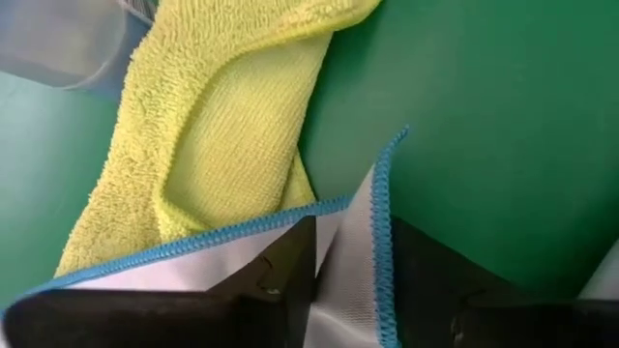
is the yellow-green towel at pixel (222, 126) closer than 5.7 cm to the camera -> no
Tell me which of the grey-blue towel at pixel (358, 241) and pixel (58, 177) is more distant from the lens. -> pixel (58, 177)
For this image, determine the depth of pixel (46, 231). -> 17.6 cm
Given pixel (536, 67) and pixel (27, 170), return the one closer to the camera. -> pixel (536, 67)
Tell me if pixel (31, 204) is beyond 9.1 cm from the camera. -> yes
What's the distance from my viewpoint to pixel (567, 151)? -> 11.6 cm
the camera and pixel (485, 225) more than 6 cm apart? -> yes
